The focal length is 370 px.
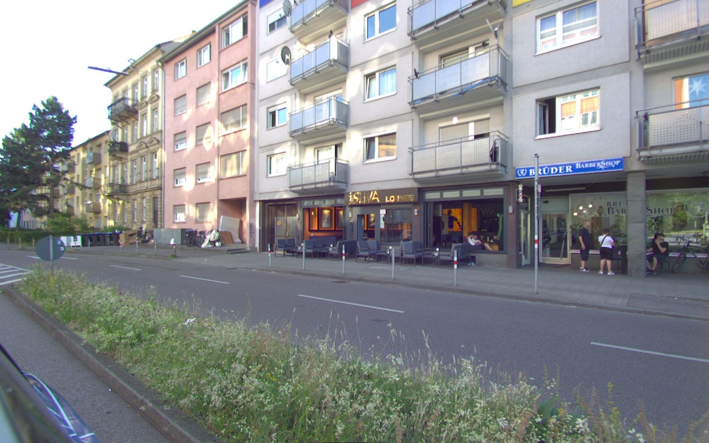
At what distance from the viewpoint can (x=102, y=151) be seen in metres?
42.1

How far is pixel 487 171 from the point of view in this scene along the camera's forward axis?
41.6ft

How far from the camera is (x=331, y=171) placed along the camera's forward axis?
63.8 feet

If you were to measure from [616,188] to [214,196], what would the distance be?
2323cm

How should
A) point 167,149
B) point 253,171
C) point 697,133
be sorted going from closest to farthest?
point 697,133
point 253,171
point 167,149

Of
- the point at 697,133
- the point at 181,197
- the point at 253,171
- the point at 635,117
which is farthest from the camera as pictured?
the point at 181,197

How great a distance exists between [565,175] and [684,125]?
10.1ft

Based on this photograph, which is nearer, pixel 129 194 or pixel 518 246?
pixel 518 246

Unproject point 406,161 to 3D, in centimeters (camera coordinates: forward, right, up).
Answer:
(1575, 245, 243)

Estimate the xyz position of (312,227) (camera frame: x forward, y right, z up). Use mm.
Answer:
(20947, -2080, -424)

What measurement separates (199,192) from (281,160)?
9.15m

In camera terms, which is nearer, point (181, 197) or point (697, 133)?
point (697, 133)

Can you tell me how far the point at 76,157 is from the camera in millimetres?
48928

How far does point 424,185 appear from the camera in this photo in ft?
49.8

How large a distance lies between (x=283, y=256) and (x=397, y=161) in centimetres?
854

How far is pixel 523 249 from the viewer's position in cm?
1393

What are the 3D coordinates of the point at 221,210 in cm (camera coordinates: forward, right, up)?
(2544, -879, 65)

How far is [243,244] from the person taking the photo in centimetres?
2626

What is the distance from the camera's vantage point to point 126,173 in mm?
37067

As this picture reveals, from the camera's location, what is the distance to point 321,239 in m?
20.1

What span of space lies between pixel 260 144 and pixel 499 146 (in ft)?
46.7

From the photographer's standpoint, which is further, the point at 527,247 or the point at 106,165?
the point at 106,165

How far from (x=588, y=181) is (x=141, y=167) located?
35.3 m
